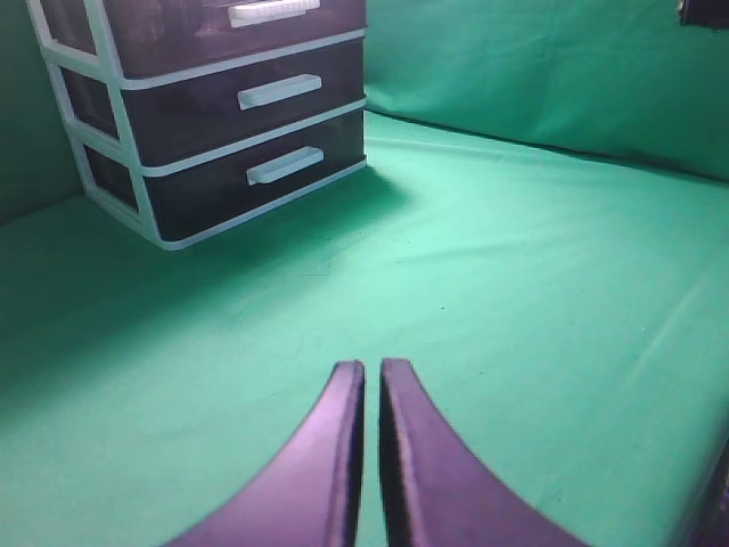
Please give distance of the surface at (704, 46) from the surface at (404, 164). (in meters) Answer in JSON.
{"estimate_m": 0.410}

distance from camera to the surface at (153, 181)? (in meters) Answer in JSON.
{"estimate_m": 0.612}

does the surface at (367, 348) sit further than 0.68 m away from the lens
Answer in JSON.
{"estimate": false}

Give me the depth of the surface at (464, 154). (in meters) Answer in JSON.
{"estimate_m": 0.885}

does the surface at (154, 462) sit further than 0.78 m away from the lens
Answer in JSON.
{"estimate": false}

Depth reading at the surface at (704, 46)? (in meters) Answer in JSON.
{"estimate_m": 0.694}

